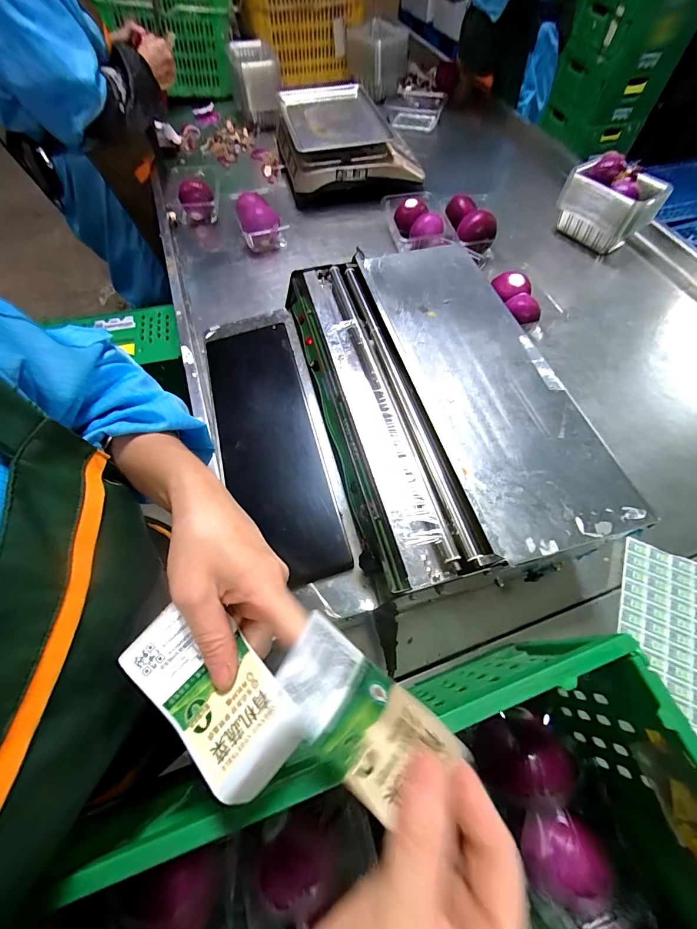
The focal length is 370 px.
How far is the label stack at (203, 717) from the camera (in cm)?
20.9
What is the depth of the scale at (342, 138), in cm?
98.0
